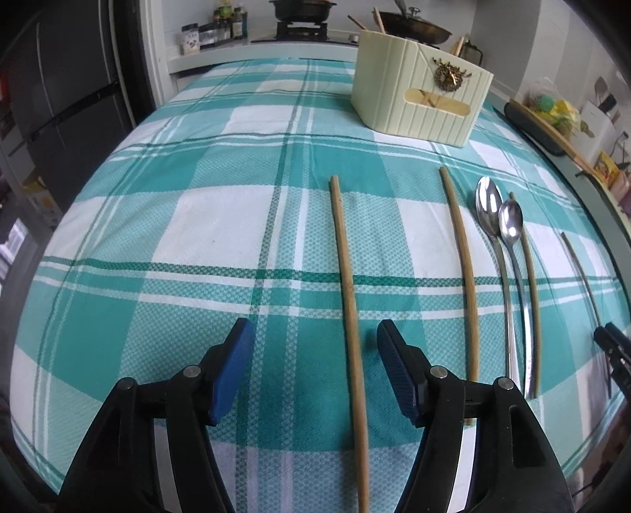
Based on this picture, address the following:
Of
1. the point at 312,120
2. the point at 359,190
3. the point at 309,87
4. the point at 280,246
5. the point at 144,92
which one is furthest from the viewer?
the point at 144,92

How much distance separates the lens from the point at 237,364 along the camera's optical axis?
0.089 m

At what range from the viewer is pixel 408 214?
174mm

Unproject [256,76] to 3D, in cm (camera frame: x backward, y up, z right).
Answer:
(-38.7, 38.1, -11.7)

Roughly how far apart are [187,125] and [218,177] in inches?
5.72

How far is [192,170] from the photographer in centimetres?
19.1

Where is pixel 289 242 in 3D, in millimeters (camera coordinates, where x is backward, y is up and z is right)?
(-151, 12, -15)

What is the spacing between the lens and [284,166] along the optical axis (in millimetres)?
196

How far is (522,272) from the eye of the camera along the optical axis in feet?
0.497

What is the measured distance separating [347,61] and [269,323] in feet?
2.302

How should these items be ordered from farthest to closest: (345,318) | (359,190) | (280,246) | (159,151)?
(159,151) → (359,190) → (280,246) → (345,318)

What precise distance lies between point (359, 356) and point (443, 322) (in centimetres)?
5.6

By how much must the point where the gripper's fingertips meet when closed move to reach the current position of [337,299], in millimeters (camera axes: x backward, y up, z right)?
(-1, 14, 13)

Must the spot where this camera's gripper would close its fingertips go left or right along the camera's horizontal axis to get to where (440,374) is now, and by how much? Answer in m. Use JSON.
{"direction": "right", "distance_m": 0.046}

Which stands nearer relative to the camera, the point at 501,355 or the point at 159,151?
the point at 501,355

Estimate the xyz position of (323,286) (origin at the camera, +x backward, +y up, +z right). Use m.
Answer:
(-0.136, -0.014, 0.005)

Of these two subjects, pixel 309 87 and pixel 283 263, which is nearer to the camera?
pixel 283 263

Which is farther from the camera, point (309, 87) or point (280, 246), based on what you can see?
point (309, 87)

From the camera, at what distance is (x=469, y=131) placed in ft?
0.783

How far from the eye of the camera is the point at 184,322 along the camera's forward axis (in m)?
0.117

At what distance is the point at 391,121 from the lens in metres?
0.235

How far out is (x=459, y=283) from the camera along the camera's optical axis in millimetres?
142

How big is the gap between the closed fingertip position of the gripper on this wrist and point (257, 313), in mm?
31

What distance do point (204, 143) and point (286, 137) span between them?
3.49 inches

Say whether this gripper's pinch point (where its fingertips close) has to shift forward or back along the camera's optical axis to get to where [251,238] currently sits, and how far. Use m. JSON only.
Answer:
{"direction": "forward", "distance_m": 0.021}

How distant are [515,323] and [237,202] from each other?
0.223 meters

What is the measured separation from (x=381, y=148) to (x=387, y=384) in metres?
0.218
